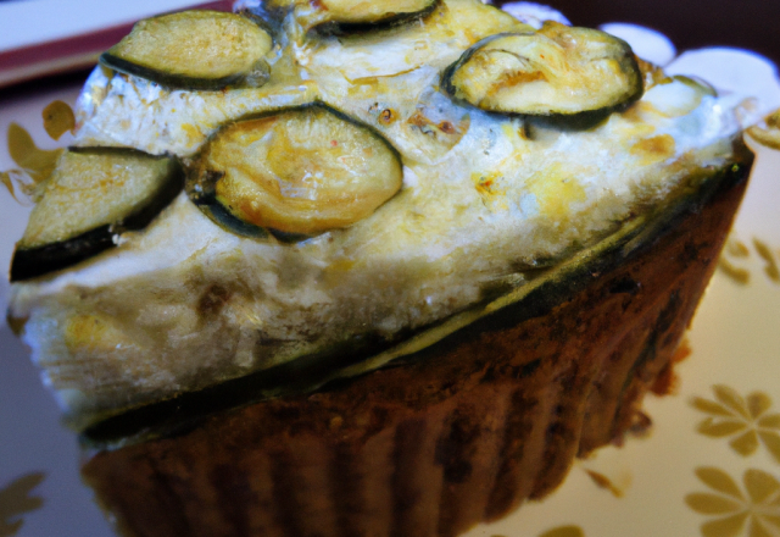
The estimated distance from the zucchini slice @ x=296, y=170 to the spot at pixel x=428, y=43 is 4.3 cm.
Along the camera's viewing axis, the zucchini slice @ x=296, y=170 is 12.7 cm out.
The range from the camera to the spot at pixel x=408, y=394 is 12.5 cm.
